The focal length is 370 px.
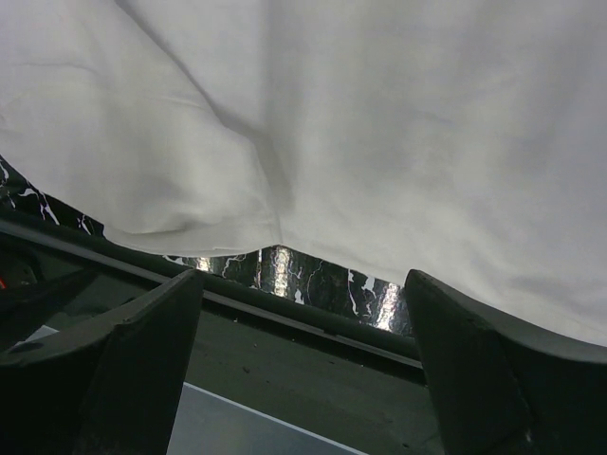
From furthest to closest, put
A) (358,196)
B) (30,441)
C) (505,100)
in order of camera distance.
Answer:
(358,196)
(505,100)
(30,441)

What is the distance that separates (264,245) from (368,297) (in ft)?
0.257

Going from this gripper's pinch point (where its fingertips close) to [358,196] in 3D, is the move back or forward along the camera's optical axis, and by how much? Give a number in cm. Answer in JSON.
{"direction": "forward", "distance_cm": 6.2}

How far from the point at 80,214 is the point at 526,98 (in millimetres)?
320

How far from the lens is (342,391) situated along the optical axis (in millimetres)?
307

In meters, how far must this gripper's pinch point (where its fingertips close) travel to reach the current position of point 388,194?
0.082

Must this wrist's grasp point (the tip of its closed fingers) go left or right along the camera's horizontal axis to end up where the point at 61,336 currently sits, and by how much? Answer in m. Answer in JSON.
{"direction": "left", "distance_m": 0.054}

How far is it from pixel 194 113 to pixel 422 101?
0.128 meters

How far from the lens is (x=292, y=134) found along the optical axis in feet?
0.669

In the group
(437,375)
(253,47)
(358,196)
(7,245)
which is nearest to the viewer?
(437,375)

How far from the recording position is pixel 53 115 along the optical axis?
0.836ft

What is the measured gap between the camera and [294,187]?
222 mm

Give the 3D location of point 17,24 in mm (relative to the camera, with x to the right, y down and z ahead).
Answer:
(-177, -127, 225)

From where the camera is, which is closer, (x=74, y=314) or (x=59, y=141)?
(x=59, y=141)

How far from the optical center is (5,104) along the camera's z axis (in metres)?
0.265

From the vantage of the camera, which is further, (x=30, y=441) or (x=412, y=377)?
(x=412, y=377)

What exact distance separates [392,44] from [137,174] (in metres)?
0.187

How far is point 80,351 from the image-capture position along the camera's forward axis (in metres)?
0.072

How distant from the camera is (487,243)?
20.0 centimetres

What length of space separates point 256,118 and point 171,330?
131 millimetres

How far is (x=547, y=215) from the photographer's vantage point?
0.597ft

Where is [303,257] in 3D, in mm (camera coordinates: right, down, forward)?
(-3, 17, 248)

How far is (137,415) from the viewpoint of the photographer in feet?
0.308

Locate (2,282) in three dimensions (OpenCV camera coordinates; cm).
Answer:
(-32.7, 5.4, 39.3)

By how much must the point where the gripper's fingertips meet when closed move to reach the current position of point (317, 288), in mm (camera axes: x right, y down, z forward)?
(9, 20, 110)

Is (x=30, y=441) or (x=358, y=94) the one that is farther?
(x=358, y=94)

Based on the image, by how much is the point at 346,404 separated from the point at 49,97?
322 mm
